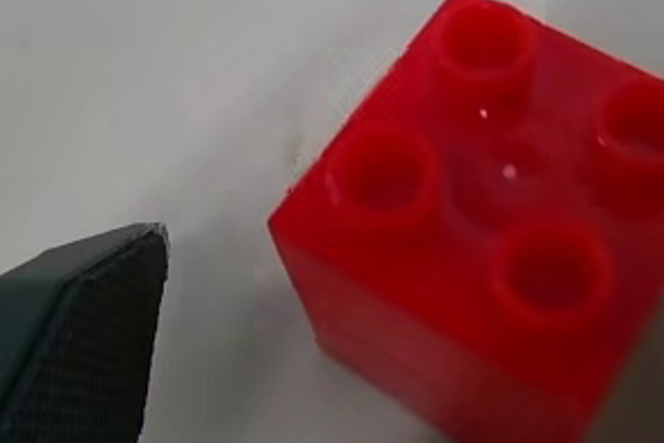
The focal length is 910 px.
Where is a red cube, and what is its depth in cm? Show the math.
Pixel: (508, 226)
Opposite edges: (333, 140), (652, 314)
Size in pixels = sqrt((652 - 333)^2 + (314 - 140)^2) = 363 px
True size ≈ 3.1 cm
Depth = focal length * true size / size in pixels = 910 * 3.1 / 363 = 7.8 cm
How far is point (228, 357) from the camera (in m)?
0.103
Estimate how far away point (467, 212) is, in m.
0.079
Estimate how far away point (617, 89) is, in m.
0.080
